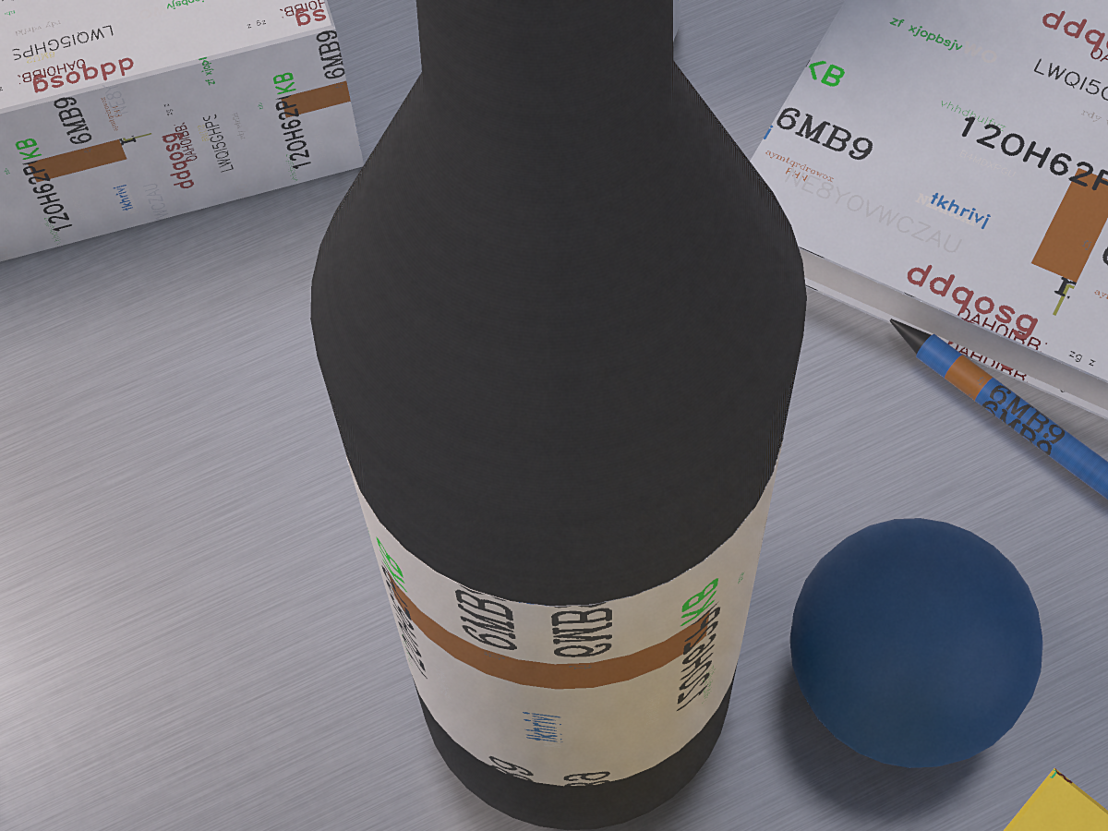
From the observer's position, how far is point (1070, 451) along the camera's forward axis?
460mm

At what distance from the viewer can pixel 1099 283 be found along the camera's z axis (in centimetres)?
47.0

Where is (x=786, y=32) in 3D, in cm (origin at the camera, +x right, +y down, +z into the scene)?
(6.8, -11.2, 53.0)

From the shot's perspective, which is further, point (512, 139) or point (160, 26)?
point (160, 26)

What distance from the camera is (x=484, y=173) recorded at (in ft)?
0.740

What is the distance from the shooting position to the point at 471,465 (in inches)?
10.15

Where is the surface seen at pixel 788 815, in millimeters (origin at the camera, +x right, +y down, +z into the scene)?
(55, 94, 428)

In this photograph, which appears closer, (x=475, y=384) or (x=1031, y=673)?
(x=475, y=384)

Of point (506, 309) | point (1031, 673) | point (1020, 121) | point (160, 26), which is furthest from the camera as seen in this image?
point (1020, 121)

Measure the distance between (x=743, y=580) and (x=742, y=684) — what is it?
0.380ft

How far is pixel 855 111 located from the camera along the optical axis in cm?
49.6

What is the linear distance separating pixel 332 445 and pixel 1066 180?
0.679ft

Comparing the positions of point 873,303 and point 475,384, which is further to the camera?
point 873,303

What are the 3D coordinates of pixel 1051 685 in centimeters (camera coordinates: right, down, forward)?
(12.1, 6.5, 44.1)

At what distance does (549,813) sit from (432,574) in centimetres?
13.5

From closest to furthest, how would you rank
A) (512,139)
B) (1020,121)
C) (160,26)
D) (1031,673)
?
1. (512,139)
2. (1031,673)
3. (160,26)
4. (1020,121)

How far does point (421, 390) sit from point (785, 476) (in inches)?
8.98

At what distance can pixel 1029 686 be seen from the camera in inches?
15.77

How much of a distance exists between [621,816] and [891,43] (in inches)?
8.95

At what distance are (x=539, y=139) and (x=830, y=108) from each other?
0.295 metres

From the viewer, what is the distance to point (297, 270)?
499 millimetres

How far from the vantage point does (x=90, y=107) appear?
456 mm

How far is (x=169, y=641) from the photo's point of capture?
0.451 meters
